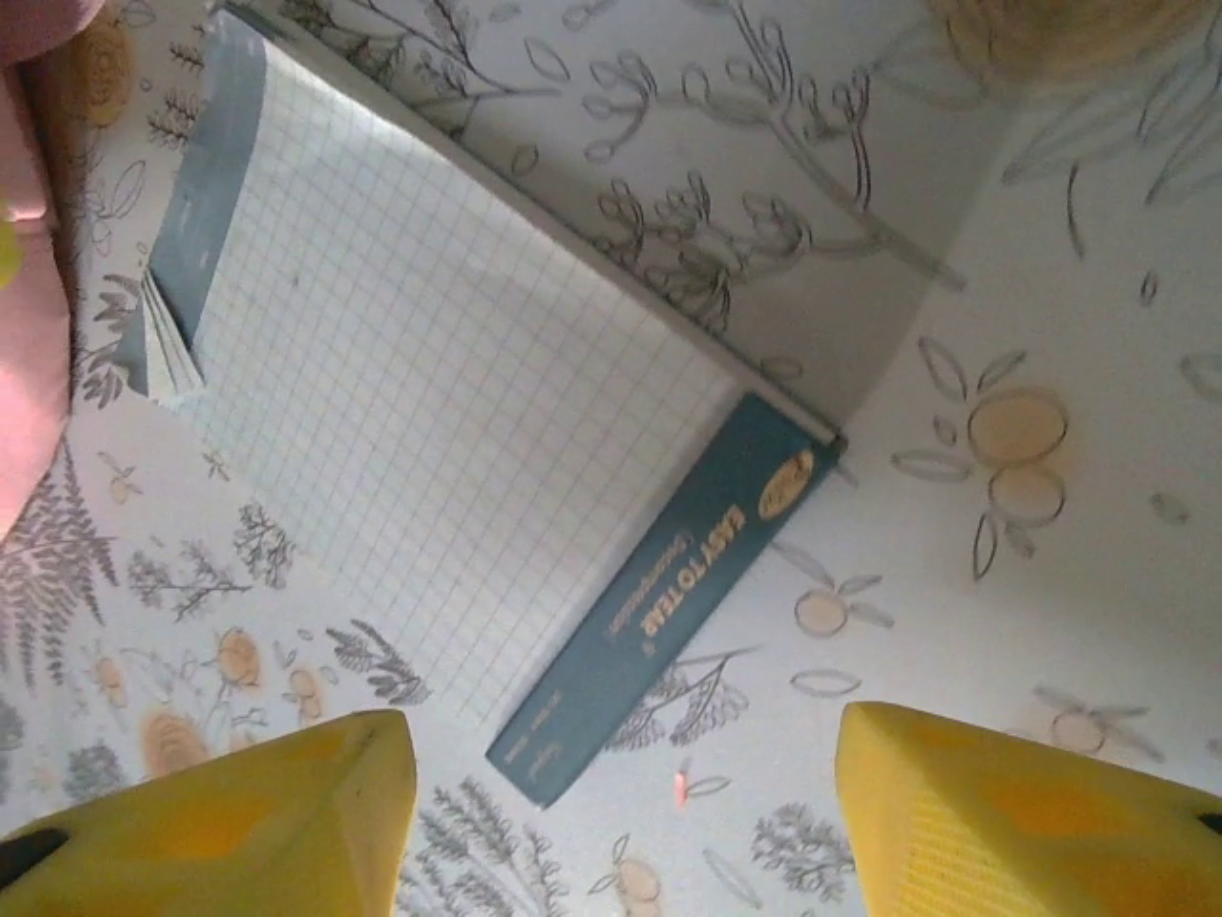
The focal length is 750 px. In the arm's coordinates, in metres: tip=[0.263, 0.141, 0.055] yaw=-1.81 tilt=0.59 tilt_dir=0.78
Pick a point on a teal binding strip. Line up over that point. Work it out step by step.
Teal binding strip: at (669, 593)
Going straight down, the gripper lands at: (747, 626)
Error right in the image ≈ -0.012 m
Error up in the image ≈ 0.005 m
Image right, in the arm's axes = (cos(yaw), sin(yaw)) = (cos(-1.81), sin(-1.81)) = (-0.237, -0.972)
Image up, in the arm's axes = (-sin(yaw), cos(yaw)) = (0.972, -0.237)
Move = error right × image right + error up × image up = -0.012 × (-0.237, -0.972) + 0.005 × (0.972, -0.237) = (0.008, 0.010) m
Goal = tip + move = (0.263, 0.141) + (0.008, 0.010) = (0.271, 0.151) m
Length of the move = √(0.008² + 0.010²) = 0.013 m
Lined up to begin with (within 0.02 m)? 0.013 < 0.02, so yes
